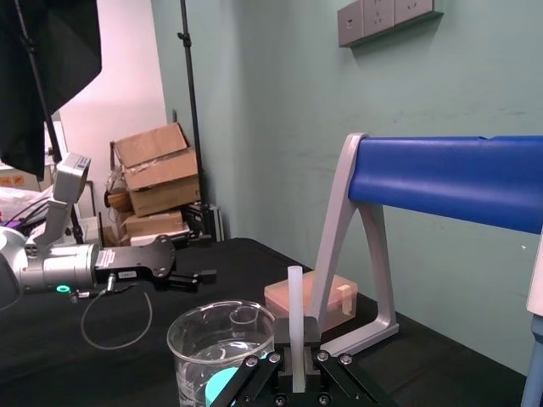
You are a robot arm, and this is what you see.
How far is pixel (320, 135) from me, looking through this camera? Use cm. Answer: It's 101.5 cm away.
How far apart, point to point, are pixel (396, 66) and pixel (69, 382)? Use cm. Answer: It comes to 82.0 cm.
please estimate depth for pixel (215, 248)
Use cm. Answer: Looks like 84.4 cm.
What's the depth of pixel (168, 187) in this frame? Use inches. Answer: Looks like 71.4 in.
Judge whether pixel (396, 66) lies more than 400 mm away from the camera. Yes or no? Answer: yes
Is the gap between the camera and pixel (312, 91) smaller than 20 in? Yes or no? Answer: no
